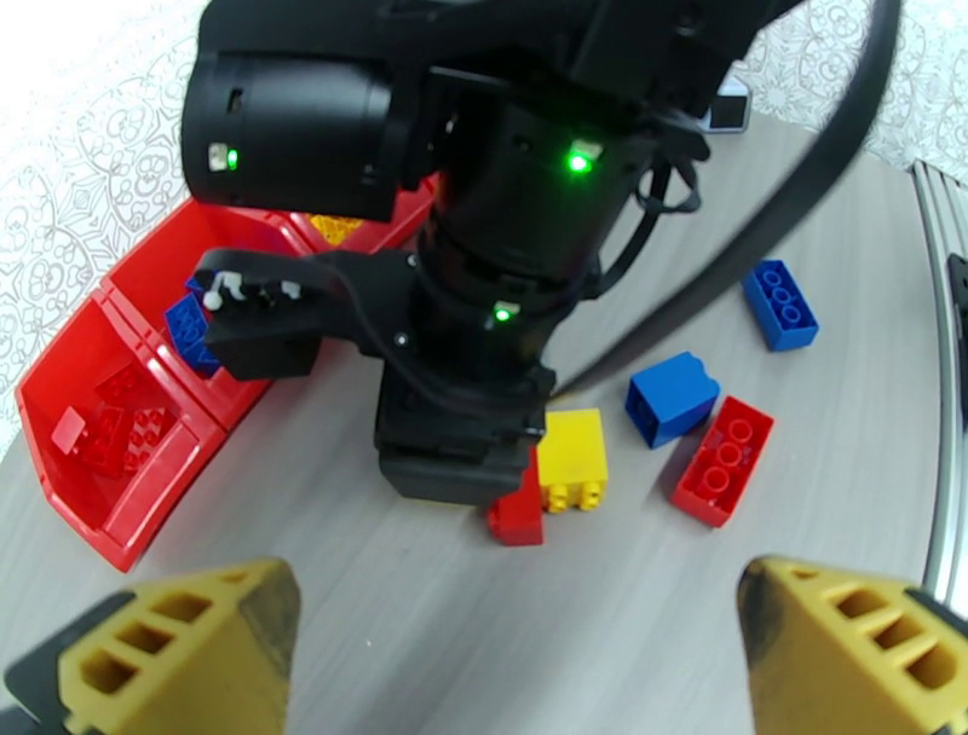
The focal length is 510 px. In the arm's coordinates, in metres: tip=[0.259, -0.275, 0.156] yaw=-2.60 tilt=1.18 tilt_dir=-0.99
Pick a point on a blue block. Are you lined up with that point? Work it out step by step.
Blue block: pixel (672, 397)
Spot straight below the gripper: (538, 657)
Gap right in the image: about 0.073 m
Gap up in the image: about 0.121 m
Image right, in the arm's axes = (cos(yaw), sin(yaw)) = (cos(-2.60), sin(-2.60)) = (-0.857, -0.516)
Image up, in the arm's axes = (-sin(yaw), cos(yaw)) = (0.516, -0.857)
Move = gap right * image right + gap up * image up = 0.073 * (-0.857, -0.516) + 0.121 * (0.516, -0.857) = (0.000, -0.141) m
New position = tip + move = (0.259, -0.275) + (0.000, -0.141) = (0.259, -0.416) m
Length of the move = sqrt(0.000^2 + (-0.141)^2) = 0.141 m
Lined up (within 0.02 m)? 0.141 >= 0.02, so no
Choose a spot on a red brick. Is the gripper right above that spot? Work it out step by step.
Red brick: pixel (518, 510)
Spot straight below the gripper: (538, 657)
Gap right in the image: about -0.007 m
Gap up in the image: about 0.066 m
Image right, in the arm's axes = (cos(yaw), sin(yaw)) = (cos(-2.60), sin(-2.60)) = (-0.857, -0.516)
Image up, in the arm's axes = (-sin(yaw), cos(yaw)) = (0.516, -0.857)
Move = gap right * image right + gap up * image up = -0.007 * (-0.857, -0.516) + 0.066 * (0.516, -0.857) = (0.040, -0.053) m
New position = tip + move = (0.259, -0.275) + (0.040, -0.053) = (0.299, -0.328) m
Length of the move = sqrt(0.040^2 + (-0.053)^2) = 0.066 m
Lined up (within 0.02 m)? 0.066 >= 0.02, so no
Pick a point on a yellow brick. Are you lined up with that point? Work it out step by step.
Yellow brick: pixel (574, 457)
Spot straight below the gripper: (538, 657)
Gap right in the image: about 0.020 m
Gap up in the image: about 0.091 m
Image right, in the arm's axes = (cos(yaw), sin(yaw)) = (cos(-2.60), sin(-2.60)) = (-0.857, -0.516)
Image up, in the arm's axes = (-sin(yaw), cos(yaw)) = (0.516, -0.857)
Move = gap right * image right + gap up * image up = 0.020 * (-0.857, -0.516) + 0.091 * (0.516, -0.857) = (0.030, -0.088) m
New position = tip + move = (0.259, -0.275) + (0.030, -0.088) = (0.289, -0.363) m
Length of the move = sqrt(0.030^2 + (-0.088)^2) = 0.093 m
Lined up (within 0.02 m)? 0.093 >= 0.02, so no
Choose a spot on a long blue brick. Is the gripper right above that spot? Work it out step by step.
Long blue brick: pixel (779, 305)
Spot straight below the gripper: (538, 657)
Gap right in the image: about 0.165 m
Gap up in the image: about 0.189 m
Image right, in the arm's axes = (cos(yaw), sin(yaw)) = (cos(-2.60), sin(-2.60)) = (-0.857, -0.516)
Image up, in the arm's axes = (-sin(yaw), cos(yaw)) = (0.516, -0.857)
Move = gap right * image right + gap up * image up = 0.165 * (-0.857, -0.516) + 0.189 * (0.516, -0.857) = (-0.044, -0.247) m
New position = tip + move = (0.259, -0.275) + (-0.044, -0.247) = (0.215, -0.522) m
Length of the move = sqrt((-0.044)^2 + (-0.247)^2) = 0.251 m
Lined up (within 0.02 m)? 0.251 >= 0.02, so no
